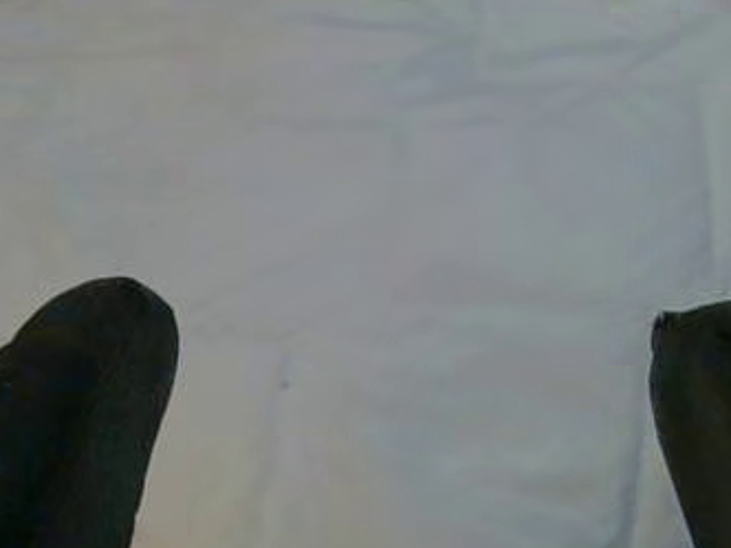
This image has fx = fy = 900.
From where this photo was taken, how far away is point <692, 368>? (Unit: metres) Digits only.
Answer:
0.094
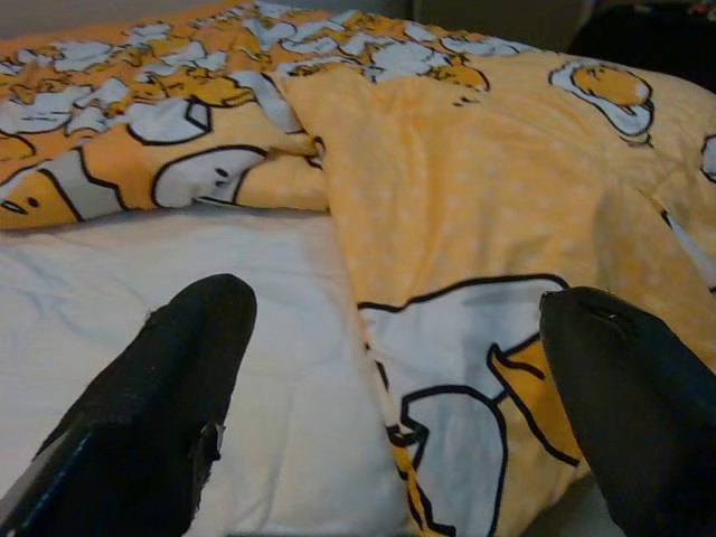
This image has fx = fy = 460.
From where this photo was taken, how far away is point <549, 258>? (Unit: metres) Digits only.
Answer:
0.368
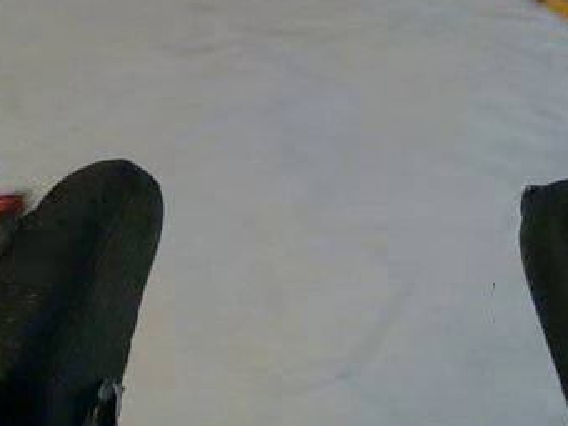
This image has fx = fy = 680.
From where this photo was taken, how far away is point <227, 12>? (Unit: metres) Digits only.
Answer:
0.742
